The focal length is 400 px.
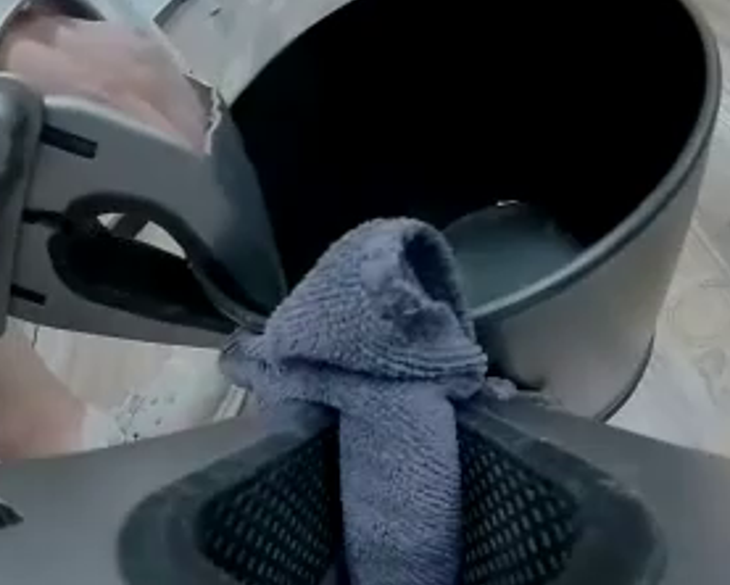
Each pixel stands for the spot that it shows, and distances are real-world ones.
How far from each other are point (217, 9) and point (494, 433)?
7.057 feet

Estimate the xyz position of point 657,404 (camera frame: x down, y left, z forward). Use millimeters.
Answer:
(91, -208, 252)

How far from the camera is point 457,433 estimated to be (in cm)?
9.3

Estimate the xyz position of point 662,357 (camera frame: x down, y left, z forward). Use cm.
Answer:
(5.9, -22.1, 26.1)

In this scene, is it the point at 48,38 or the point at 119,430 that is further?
the point at 119,430

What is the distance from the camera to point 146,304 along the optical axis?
0.495 feet

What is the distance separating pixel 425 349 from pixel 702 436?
275 mm

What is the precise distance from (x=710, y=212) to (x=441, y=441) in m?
0.355

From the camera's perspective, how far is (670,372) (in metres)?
0.254

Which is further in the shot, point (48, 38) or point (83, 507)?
point (48, 38)

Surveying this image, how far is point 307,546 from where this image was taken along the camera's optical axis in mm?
91

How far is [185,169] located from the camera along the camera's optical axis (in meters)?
0.111

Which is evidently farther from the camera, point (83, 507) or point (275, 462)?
point (275, 462)

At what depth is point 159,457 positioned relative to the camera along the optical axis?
74 millimetres

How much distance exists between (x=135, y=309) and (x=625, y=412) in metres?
0.310

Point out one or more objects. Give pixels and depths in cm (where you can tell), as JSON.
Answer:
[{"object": "trash bin", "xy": [628, 227]}, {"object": "cloth", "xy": [396, 296], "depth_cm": 8.3}]

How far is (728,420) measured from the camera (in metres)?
0.221

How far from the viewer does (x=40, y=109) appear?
82 mm
